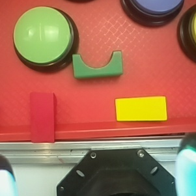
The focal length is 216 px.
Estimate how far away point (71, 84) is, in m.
0.29
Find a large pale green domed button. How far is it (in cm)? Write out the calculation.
Pixel: (43, 36)
Edge pixels: (13, 36), (75, 36)
Span in pixels = 75 - 13 = 62 px
Actual span ~ 7.4 cm
Distance = focal length * actual span / span in pixels = 216 * 7.4 / 62 = 25.8 cm
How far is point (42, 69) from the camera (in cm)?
27.5
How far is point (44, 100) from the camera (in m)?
0.26
